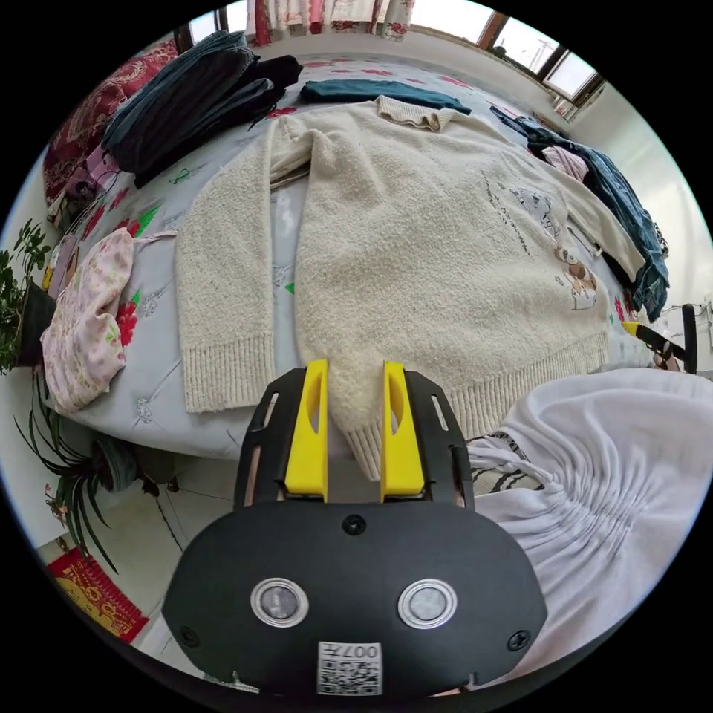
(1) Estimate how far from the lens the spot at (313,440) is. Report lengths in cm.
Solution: The camera is separated from the spot at (313,440) by 7.6 centimetres.
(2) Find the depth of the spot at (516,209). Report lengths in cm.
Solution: The distance between the lens and the spot at (516,209) is 21.7 centimetres.
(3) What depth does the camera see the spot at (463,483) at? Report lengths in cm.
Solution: The range from the camera to the spot at (463,483) is 6.1 centimetres.
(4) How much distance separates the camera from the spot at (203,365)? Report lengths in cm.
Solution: The camera sees the spot at (203,365) at a depth of 17.6 centimetres.
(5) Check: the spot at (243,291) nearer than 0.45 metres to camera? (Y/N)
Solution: Y
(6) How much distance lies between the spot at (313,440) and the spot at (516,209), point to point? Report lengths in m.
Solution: A straight line from the spot at (313,440) to the spot at (516,209) would be 0.400 metres long.
